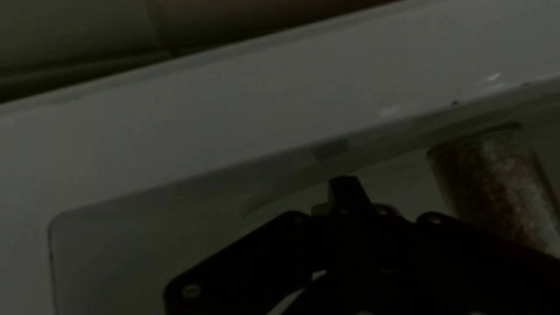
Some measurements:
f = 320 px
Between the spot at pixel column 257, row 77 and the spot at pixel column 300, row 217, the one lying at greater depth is the spot at pixel column 300, row 217.
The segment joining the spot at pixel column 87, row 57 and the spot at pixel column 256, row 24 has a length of 0.06m.
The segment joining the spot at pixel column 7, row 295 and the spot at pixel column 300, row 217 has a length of 0.09m.
